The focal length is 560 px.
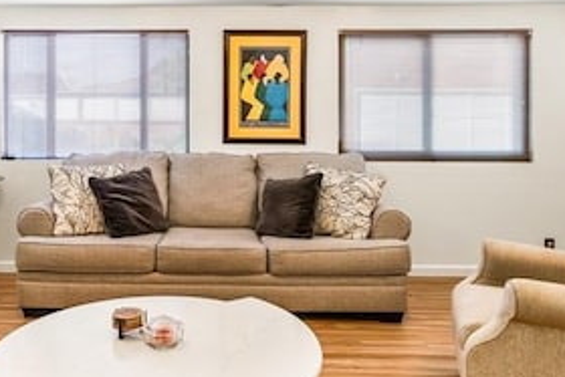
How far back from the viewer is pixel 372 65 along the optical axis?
14.6 ft

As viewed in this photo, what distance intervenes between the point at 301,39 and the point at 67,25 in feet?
6.00

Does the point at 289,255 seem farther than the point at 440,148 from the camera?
No

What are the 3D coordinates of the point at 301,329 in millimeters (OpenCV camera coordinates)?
(54, 517, 2175)

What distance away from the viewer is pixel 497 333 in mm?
2099

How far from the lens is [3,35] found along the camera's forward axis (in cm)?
407

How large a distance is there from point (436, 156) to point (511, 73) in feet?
2.82

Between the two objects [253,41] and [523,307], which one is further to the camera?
[253,41]

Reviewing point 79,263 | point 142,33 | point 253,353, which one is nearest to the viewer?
point 253,353

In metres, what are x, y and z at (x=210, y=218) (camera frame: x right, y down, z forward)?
(-0.52, 0.20, 3.92)

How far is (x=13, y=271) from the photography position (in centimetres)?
417

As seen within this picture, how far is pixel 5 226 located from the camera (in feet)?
13.6

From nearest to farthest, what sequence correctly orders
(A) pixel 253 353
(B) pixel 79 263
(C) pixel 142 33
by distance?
(A) pixel 253 353 → (B) pixel 79 263 → (C) pixel 142 33

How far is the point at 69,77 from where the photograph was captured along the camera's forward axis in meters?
4.17

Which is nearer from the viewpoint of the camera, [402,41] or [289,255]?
[289,255]

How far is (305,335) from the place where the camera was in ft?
6.94

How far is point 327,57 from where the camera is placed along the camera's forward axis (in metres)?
4.38

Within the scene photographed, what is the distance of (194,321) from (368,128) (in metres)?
2.67

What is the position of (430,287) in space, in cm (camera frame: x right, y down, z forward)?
(103, 69, 434)

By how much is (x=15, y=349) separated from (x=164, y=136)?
269 cm

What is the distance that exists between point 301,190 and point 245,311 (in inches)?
57.5

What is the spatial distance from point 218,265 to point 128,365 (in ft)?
5.08

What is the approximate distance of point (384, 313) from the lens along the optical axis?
11.6 ft
